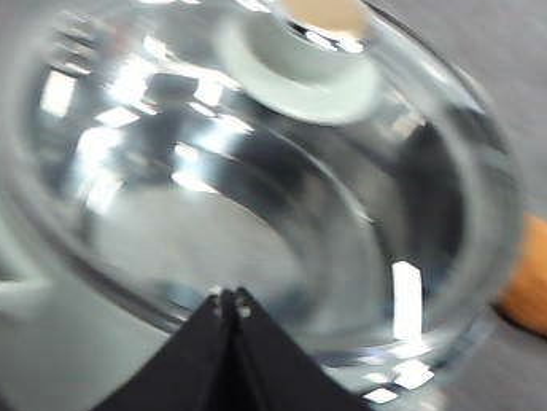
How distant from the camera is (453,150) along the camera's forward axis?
34.9cm

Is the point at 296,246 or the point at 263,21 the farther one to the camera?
the point at 296,246

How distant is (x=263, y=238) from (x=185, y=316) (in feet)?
0.663

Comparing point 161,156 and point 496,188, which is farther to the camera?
point 161,156

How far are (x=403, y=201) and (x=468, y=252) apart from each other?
0.062 metres

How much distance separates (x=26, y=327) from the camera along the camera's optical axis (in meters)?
0.262

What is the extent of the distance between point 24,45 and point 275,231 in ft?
0.634

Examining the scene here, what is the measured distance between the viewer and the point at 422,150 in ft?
1.168

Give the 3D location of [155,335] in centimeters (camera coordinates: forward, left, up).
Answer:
(23.3, 3.8, -4.2)

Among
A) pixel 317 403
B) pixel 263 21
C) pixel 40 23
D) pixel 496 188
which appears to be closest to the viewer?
pixel 317 403

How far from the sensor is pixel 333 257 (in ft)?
1.317

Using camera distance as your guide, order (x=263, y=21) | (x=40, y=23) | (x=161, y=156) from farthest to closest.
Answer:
(x=161, y=156)
(x=40, y=23)
(x=263, y=21)

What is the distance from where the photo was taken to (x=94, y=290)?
232 millimetres

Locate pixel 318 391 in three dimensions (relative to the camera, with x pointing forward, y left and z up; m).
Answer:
(0.093, -0.006, -0.023)

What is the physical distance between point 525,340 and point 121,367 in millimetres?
305

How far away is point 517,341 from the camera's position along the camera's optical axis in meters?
0.467

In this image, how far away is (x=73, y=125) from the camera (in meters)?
0.323

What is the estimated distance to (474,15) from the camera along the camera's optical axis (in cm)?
72.4

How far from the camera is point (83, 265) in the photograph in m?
0.231

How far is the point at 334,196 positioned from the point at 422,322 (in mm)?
136

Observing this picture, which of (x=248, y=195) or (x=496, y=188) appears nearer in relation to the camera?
(x=496, y=188)

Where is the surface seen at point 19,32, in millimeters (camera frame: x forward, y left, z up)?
(291, 105, 72)

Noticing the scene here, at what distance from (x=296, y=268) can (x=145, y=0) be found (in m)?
0.173
